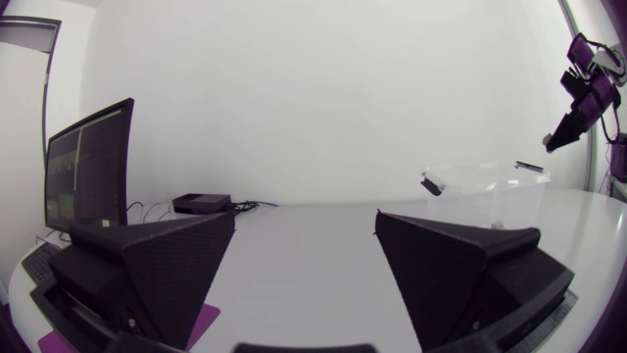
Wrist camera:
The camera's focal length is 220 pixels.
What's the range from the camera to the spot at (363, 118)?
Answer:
Close to 74.9 cm.
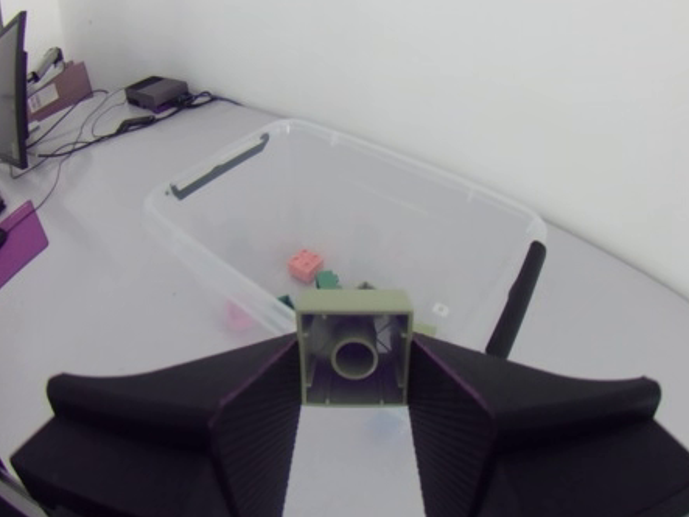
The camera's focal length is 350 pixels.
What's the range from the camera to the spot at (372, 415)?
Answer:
Close to 31.6 cm.
